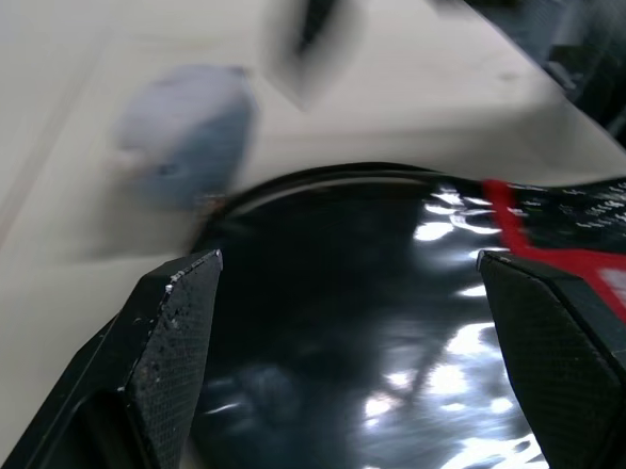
| the spot at pixel (453, 443) depth value | 14.0 centimetres |
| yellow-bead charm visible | no |
| distance between the spot at pixel (196, 207) and the grey fluffy charm at (188, 134) | 3.9 centimetres |
